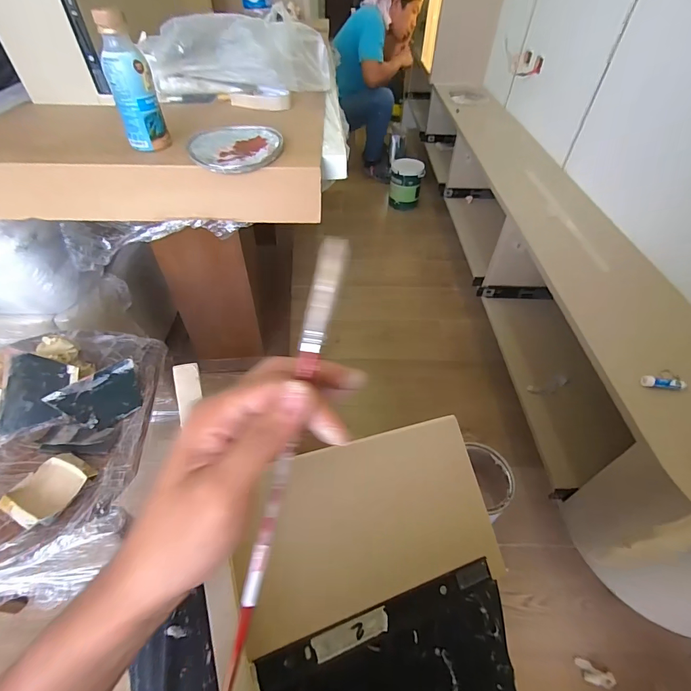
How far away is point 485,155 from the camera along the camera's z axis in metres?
1.34

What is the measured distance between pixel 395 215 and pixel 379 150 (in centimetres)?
41.5

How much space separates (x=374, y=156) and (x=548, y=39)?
3.284 ft

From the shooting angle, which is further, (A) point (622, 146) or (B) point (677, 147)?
(A) point (622, 146)

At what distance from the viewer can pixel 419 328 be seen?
1.50 meters

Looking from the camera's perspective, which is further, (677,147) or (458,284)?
(458,284)

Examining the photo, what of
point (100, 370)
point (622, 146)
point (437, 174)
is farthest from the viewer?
point (437, 174)

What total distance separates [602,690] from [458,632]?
21.67 inches

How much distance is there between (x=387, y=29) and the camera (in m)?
1.91

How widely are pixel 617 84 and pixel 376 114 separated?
1249mm

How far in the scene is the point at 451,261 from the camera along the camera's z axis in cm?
172.2

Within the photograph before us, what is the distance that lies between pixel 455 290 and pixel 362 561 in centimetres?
142.5

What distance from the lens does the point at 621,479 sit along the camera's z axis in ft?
2.10

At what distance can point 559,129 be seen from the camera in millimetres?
1280

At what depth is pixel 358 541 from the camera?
0.38 m

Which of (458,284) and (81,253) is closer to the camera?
(81,253)

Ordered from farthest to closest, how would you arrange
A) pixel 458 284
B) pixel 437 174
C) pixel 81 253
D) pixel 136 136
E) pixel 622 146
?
1. pixel 437 174
2. pixel 458 284
3. pixel 622 146
4. pixel 81 253
5. pixel 136 136

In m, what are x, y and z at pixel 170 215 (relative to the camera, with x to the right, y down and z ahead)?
(-0.296, -0.220, 0.629)

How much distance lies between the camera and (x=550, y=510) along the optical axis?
0.90 metres

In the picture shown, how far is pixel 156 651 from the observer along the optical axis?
45.1 cm

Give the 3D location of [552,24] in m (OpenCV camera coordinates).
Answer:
(0.753, -1.169, 1.354)

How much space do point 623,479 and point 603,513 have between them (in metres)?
0.09

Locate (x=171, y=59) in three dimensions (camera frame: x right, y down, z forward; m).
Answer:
(-0.329, -0.542, 0.704)
